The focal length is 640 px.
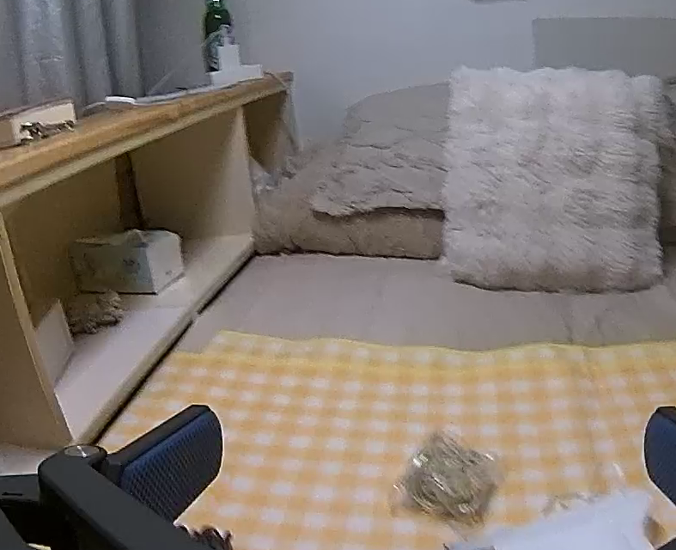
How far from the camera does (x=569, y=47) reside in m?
1.35

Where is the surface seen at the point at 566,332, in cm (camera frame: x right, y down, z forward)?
(31.3, 8.1, 84.7)

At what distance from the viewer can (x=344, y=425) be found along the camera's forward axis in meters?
0.69

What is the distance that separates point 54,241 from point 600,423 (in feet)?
2.84

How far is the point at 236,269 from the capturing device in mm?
1172

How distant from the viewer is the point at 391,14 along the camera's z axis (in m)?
1.40

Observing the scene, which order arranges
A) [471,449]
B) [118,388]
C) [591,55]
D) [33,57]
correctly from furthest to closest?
[591,55], [33,57], [118,388], [471,449]

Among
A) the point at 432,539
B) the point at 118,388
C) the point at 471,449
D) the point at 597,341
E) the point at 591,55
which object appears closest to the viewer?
the point at 432,539

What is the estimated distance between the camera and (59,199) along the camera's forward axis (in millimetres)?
1016

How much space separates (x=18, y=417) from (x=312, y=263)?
651 mm

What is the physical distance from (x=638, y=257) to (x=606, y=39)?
26.46 inches

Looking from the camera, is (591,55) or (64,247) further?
(591,55)

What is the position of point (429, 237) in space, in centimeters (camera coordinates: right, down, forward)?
(16.5, -6.7, 115.0)

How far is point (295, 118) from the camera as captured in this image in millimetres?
1541

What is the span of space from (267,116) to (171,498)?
4.704 feet

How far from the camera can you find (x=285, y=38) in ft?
4.82

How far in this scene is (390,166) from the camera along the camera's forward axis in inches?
45.59

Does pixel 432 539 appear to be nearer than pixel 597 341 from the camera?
Yes

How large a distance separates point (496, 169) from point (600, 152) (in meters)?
0.17

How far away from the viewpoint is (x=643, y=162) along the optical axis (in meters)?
0.95

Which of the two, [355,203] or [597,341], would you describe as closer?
[597,341]

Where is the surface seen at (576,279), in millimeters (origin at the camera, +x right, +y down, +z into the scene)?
(371, 9, 956)

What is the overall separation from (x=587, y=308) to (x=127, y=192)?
90.7 centimetres
